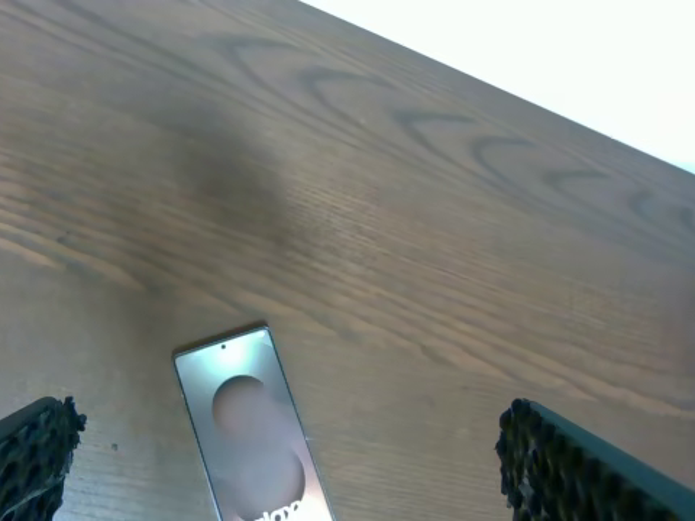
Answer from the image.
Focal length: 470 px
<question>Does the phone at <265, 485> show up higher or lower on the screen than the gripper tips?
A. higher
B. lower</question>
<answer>B. lower</answer>
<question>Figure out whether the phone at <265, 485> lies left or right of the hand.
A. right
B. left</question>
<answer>B. left</answer>
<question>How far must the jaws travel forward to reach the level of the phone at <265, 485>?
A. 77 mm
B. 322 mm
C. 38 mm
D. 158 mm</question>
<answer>D. 158 mm</answer>
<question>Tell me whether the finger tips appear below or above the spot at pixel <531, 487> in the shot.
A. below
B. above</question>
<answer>B. above</answer>
